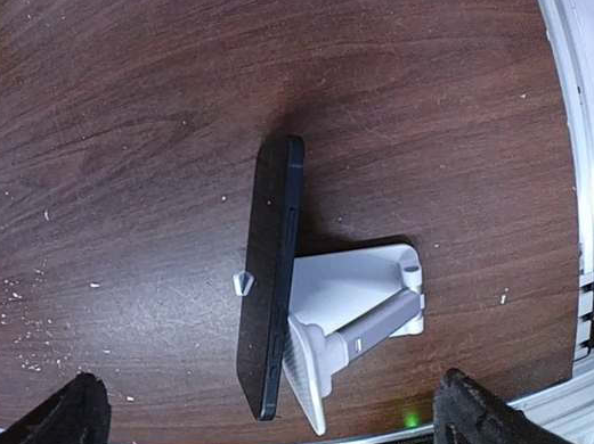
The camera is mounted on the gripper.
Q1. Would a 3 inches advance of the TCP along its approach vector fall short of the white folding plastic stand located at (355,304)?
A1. yes

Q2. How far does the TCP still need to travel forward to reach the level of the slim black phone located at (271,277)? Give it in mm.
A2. About 85 millimetres.

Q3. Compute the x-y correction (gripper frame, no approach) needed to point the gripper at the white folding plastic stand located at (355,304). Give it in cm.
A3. To line the gripper up with the white folding plastic stand located at (355,304) in its own frame, it should move 5.8 centimetres to the right and 7.6 centimetres down.

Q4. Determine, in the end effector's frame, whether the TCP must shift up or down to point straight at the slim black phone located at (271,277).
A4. In the gripper frame, pointing straight at the slim black phone located at (271,277) requires the gripper to move down.

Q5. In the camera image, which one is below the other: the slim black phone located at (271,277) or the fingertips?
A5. The fingertips appear below the slim black phone located at (271,277) in the camera image.

